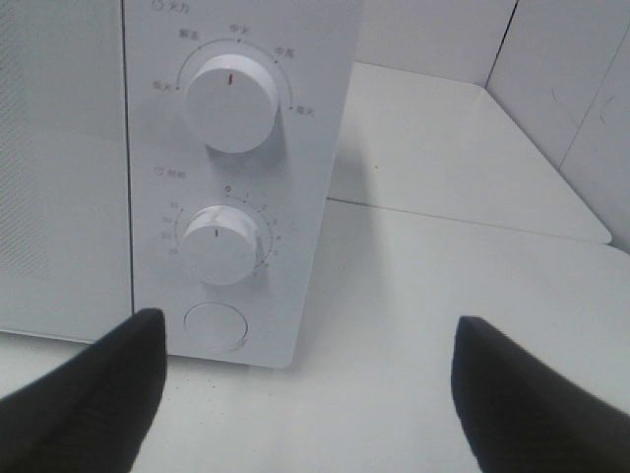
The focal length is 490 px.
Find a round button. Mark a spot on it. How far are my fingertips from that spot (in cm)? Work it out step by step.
Where the fingertips would meet: at (315, 346), depth ≈ 12.0 cm
Round button: at (216, 326), depth ≈ 27.1 cm
Forward = object depth − fingertip depth = 27.1 − 12.0 = 15.1 cm
Right of the fingertips ≈ -5.5 cm
Down from the fingertips ≈ 2.8 cm
Straight-line distance = √(forward² + right² + down²) = √(15.1² + (-5.5)² + 2.8²) = 16.3 cm
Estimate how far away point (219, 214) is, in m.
0.226
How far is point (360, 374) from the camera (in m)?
0.315
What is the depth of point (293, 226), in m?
0.239
